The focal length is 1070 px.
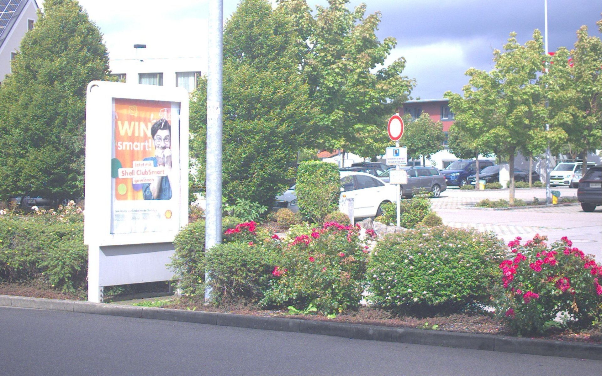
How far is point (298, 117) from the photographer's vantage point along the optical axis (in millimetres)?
26872

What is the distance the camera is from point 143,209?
13390mm

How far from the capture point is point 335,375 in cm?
830

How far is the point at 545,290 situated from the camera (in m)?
9.41

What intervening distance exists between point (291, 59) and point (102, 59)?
8887mm

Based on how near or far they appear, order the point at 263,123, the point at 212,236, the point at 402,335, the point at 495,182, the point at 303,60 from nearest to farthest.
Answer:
the point at 402,335, the point at 212,236, the point at 263,123, the point at 303,60, the point at 495,182

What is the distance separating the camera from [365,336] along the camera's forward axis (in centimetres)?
998

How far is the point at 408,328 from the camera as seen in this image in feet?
33.1

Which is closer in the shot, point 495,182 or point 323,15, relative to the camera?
point 323,15

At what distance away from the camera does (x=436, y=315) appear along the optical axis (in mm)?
10567

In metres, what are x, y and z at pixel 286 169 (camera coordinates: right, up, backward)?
(-0.31, 0.35, -26.66)

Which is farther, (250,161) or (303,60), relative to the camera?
(303,60)

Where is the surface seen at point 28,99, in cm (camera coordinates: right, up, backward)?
(-836, 261, -3320)

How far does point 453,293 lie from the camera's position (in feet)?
33.3

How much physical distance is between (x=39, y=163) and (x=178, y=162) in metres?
19.6

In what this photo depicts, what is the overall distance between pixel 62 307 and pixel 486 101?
94.7ft

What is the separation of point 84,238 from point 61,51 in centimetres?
1976

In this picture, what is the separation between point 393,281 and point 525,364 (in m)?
1.87

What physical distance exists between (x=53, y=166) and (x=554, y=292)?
972 inches

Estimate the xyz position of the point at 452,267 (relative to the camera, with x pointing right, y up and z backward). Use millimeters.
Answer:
(1460, -788, -10186)

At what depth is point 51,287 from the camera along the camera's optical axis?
13.7m

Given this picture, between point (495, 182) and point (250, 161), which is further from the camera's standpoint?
point (495, 182)

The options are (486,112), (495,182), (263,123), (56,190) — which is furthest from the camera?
(495,182)
